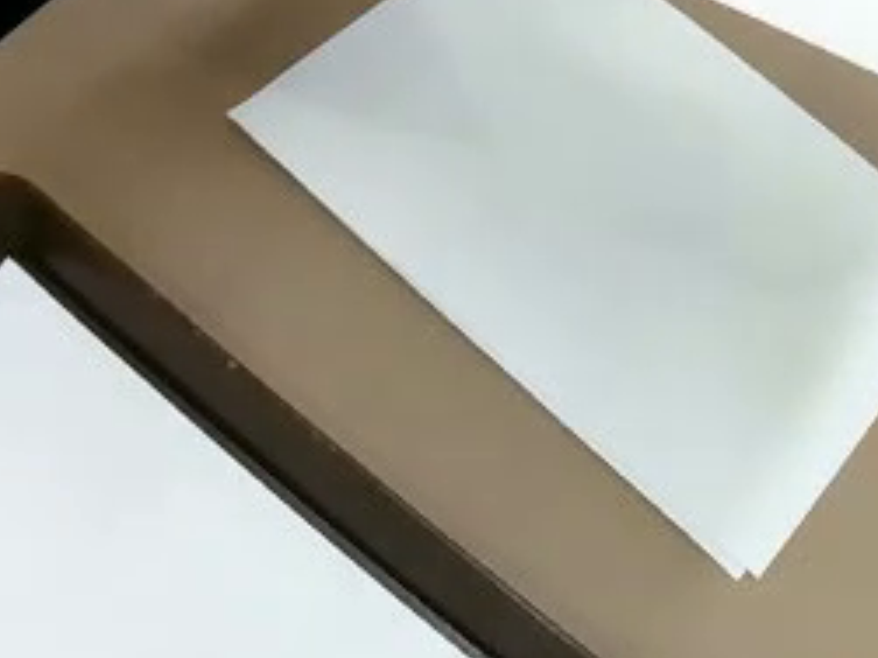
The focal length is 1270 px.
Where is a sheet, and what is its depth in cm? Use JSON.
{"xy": [662, 246], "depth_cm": 55.8}
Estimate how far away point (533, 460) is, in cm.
50.4
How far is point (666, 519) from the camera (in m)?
0.505
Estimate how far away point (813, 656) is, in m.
0.491
